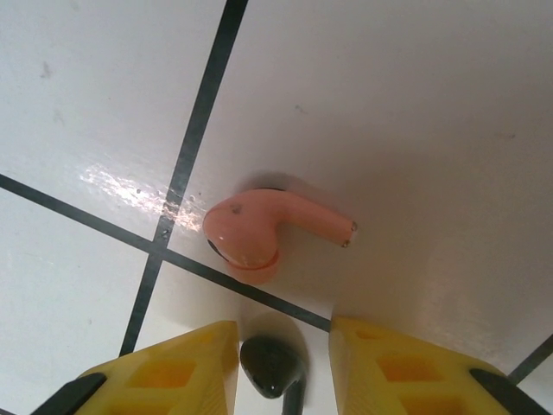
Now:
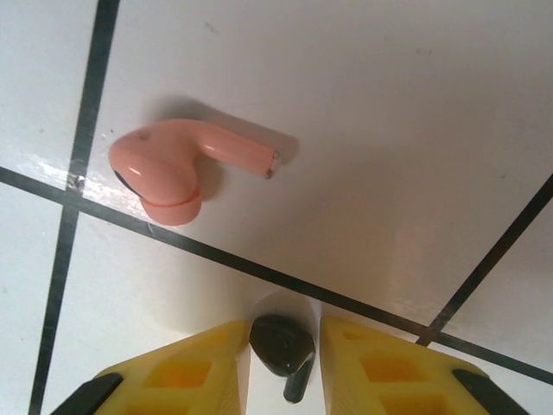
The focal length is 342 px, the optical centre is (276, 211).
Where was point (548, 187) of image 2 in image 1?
out of view
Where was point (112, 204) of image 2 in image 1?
[191, 255]
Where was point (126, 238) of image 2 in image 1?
[202, 286]
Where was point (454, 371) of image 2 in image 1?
on the gripper
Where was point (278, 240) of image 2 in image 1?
[346, 299]
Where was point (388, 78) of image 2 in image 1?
[470, 159]
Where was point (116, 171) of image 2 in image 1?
[208, 239]
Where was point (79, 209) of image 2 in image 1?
[163, 258]
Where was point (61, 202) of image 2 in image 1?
[148, 251]
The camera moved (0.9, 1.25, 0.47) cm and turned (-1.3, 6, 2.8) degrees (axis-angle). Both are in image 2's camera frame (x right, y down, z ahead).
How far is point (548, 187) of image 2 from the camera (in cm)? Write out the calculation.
Match in image 1: out of view, so can't triangulate
Estimated depth ≈ 7.5 cm
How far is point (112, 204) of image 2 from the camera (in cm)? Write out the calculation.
Match in image 1: (191, 255)
Lens distortion: small
With the camera's turn undone = (191, 255) rotated by (1.3, -6, -2.8) degrees = (154, 254)
Disparity in y = 254 − 204 = 50 px
Pixels from centre = 254 − 211 = 43 px
Depth = (focal length × move down − pixels from centre × move ahead) ÷ disparity = (342 × 1.25 − 43 × 0.47) ÷ 50 = (427.5 − 20.21) ÷ 50 = 407.29 ÷ 50 = 8.1 cm
